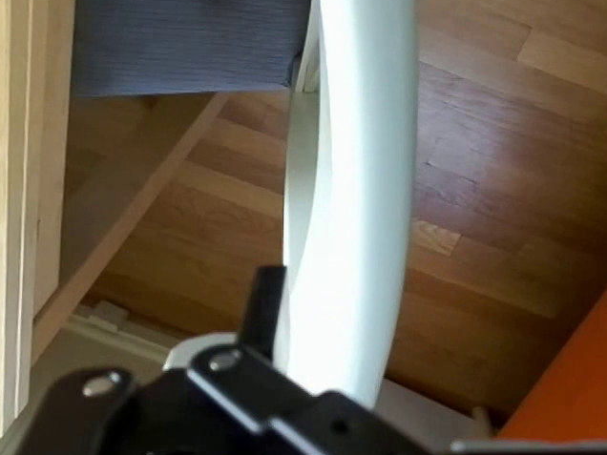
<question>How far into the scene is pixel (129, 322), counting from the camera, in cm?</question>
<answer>164.4</answer>
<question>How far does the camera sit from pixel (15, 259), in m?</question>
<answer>0.484</answer>
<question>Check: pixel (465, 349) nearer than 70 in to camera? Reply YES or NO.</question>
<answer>YES.</answer>
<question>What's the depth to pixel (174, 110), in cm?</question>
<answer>92.8</answer>
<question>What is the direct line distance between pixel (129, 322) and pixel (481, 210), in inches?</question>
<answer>33.7</answer>
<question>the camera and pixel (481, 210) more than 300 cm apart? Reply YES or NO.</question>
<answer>NO.</answer>
